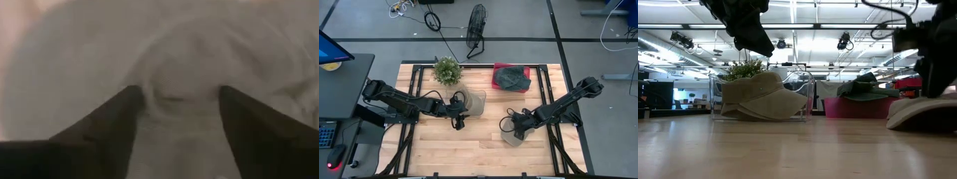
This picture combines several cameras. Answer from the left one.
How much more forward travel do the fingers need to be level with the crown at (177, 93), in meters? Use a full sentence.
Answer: Ignoring sideways offset, the crown at (177, 93) is ahead of the fingertips along the gripper's axis by 0.03 meters.
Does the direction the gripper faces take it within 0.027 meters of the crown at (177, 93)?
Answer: Yep.
